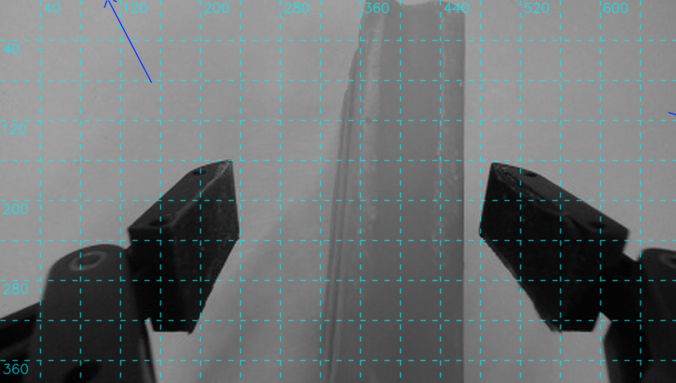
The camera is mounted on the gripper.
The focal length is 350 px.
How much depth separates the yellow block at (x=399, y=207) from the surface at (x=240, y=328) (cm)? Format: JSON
{"result_cm": 5.3}
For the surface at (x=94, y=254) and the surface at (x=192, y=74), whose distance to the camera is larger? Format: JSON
{"result": "surface at (x=192, y=74)"}
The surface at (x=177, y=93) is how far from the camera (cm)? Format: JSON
{"result_cm": 15.6}
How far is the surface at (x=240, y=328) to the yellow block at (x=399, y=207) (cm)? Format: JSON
{"result_cm": 9.1}
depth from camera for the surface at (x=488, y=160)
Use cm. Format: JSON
{"result_cm": 16.0}
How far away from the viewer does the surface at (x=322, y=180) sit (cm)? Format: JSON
{"result_cm": 15.3}
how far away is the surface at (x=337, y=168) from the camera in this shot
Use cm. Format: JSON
{"result_cm": 15.4}
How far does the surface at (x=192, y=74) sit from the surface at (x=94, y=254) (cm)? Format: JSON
{"result_cm": 11.2}
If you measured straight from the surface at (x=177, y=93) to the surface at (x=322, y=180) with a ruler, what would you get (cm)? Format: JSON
{"result_cm": 7.7}
